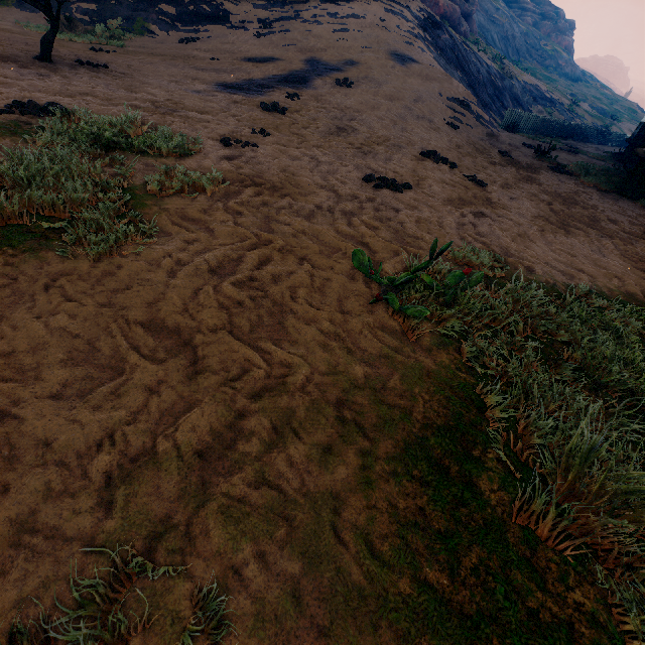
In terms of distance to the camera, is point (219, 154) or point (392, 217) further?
point (219, 154)

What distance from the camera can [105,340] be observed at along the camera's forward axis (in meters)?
1.61

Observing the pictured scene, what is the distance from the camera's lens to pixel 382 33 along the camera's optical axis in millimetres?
13828

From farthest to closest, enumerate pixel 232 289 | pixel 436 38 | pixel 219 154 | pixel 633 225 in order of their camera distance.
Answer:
pixel 436 38
pixel 633 225
pixel 219 154
pixel 232 289

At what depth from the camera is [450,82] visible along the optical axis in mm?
12883

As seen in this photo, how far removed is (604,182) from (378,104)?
22.2ft

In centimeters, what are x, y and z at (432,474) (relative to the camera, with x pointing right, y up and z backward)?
(47, -65, -138)

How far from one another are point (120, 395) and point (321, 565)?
106 centimetres

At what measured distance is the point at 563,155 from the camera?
13727mm

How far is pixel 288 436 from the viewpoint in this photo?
1.39m

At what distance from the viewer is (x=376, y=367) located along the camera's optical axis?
1855 mm

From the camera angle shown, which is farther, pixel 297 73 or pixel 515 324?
pixel 297 73

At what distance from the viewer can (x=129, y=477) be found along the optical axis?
1.16 m

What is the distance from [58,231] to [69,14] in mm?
17324

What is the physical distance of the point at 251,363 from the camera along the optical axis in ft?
5.49

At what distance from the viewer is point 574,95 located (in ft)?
125

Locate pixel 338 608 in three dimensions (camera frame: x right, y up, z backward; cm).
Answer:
(5, -89, -100)

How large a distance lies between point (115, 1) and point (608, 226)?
1922 centimetres

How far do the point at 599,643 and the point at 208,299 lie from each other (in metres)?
2.19

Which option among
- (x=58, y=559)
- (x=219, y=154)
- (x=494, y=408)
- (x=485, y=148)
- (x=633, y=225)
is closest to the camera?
(x=58, y=559)

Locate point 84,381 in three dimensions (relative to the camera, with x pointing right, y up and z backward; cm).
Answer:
(-106, -26, -143)

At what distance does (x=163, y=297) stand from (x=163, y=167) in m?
2.06
